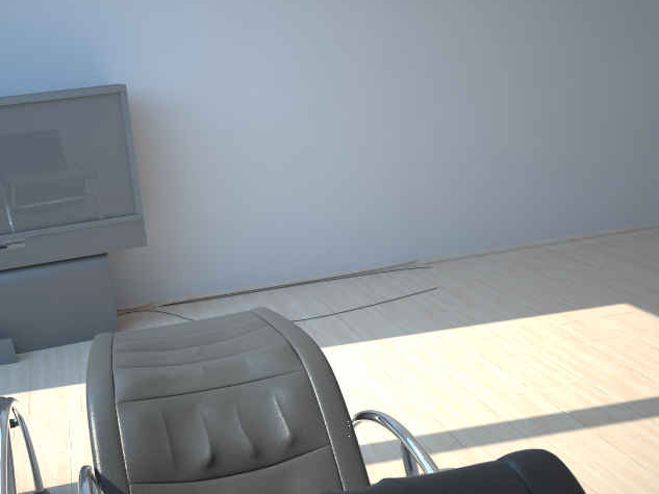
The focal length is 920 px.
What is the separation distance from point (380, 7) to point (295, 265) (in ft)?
5.80

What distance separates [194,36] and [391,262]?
201 centimetres

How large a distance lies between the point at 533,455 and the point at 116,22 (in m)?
4.67

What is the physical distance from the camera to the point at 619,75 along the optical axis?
6.55m

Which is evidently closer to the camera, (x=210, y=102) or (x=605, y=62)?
(x=210, y=102)

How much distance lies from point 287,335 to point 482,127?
380 centimetres

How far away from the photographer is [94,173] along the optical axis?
524cm

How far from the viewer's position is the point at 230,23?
18.7 ft

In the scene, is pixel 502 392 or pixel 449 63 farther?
pixel 449 63

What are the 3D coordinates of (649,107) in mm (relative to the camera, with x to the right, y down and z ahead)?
(2255, -987, 6665)

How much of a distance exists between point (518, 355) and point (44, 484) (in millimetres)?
2298

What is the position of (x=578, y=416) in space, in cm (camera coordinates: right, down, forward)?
(101, 69, 383)

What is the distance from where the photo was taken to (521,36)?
628cm

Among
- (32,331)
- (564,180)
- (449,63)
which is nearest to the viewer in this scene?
(32,331)

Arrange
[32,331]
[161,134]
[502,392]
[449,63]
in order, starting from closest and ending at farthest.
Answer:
1. [502,392]
2. [32,331]
3. [161,134]
4. [449,63]

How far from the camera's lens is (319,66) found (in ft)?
19.4

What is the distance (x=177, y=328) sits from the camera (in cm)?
316

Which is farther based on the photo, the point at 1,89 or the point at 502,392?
the point at 1,89

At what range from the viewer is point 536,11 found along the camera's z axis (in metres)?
6.28

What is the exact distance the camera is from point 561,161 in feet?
21.5

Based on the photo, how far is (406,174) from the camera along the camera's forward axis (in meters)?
6.24

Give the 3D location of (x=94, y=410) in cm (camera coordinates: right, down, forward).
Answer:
(-65, 45, 253)

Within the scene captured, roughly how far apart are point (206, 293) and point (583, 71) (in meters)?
3.00
